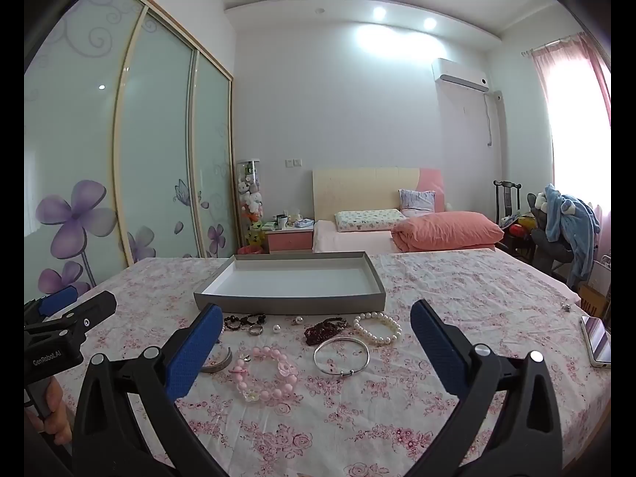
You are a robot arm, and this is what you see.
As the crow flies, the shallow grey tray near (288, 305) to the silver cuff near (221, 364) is 0.14 m.
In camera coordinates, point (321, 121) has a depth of 2.22 m.
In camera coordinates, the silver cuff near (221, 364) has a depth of 0.23 m.
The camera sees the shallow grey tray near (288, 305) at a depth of 0.34 m.
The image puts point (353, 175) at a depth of 2.30 m.
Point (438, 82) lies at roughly 2.01 m from the camera.
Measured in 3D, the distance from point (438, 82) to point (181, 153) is 2.91 m.
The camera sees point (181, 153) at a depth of 1.39 m.
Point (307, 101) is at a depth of 2.16 m.
